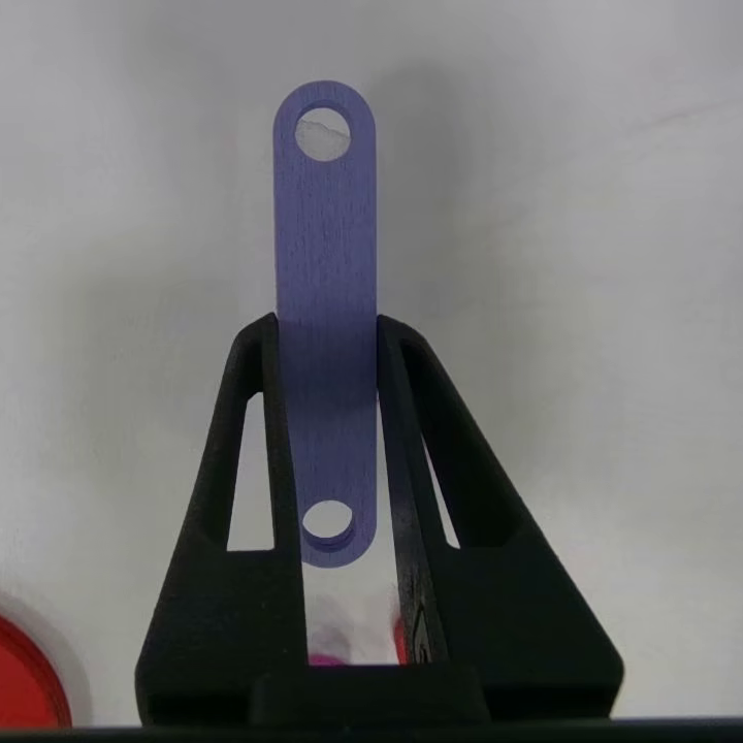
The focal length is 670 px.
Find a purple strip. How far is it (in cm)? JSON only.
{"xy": [322, 189], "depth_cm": 12.2}
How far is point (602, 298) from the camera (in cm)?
15.3
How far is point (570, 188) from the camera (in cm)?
15.1
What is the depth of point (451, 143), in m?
0.150
